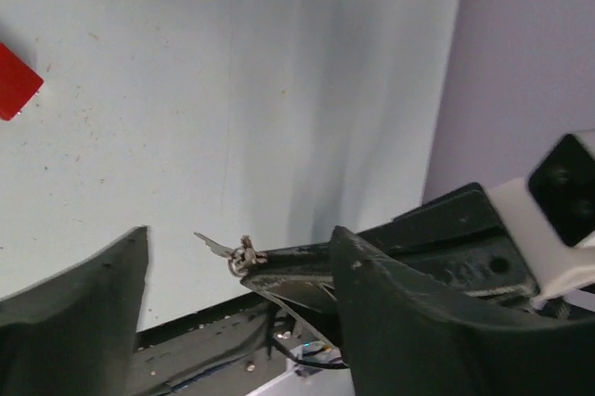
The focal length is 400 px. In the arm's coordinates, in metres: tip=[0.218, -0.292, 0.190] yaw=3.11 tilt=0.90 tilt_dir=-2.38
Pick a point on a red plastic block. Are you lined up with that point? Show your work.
Red plastic block: at (0, 82)
Where the gripper would land if lowered straight down: (72, 164)
Error right in the image: about -0.041 m
Error up in the image: about 0.057 m
Image right, in the arm's axes = (cos(yaw), sin(yaw)) = (cos(3.11), sin(3.11)) = (-1.000, 0.032)
Image up, in the arm's axes = (-sin(yaw), cos(yaw)) = (-0.032, -1.000)
Move = error right * image right + error up * image up = -0.041 * (-1.000, 0.032) + 0.057 * (-0.032, -1.000) = (0.039, -0.058) m
Goal = tip + move = (0.218, -0.292) + (0.039, -0.058) = (0.257, -0.350) m
Distance to move = sqrt(0.039^2 + (-0.058)^2) = 0.070 m
Lined up (within 0.02 m)? 0.070 >= 0.02, so no
